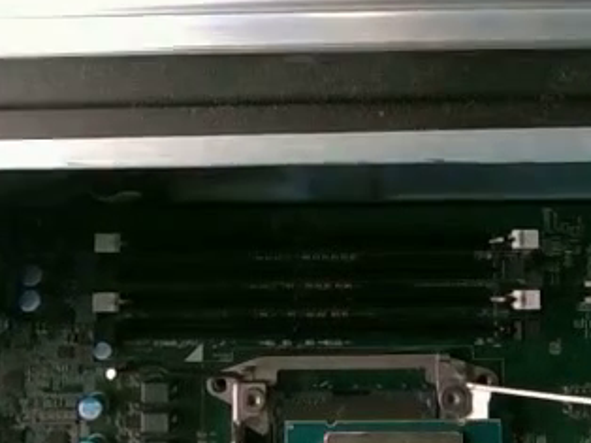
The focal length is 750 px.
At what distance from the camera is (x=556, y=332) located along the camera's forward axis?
259 mm

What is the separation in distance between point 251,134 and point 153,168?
0.061ft

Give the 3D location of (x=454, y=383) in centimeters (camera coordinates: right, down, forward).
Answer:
(5.5, 5.6, 25.5)

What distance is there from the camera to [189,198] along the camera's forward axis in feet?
0.903

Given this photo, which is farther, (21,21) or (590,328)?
(21,21)

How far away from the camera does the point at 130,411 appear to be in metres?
0.270

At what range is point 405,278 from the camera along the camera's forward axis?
26.3cm

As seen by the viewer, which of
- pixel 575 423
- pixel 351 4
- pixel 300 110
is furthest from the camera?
pixel 351 4

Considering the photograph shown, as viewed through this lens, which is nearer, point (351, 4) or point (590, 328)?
point (590, 328)

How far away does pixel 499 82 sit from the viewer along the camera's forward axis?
118 mm

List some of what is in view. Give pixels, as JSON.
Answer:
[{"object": "thin wire lever", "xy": [541, 396]}]

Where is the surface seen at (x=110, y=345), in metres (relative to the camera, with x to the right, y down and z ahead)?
(-0.064, 0.044, 0.266)

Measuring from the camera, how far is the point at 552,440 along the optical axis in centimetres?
25.6

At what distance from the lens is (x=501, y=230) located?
262 mm

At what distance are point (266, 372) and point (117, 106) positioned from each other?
15.9 centimetres

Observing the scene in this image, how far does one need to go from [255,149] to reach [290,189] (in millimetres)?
138

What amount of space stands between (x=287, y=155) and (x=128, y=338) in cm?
16.9

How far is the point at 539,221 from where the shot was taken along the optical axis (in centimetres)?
26.3
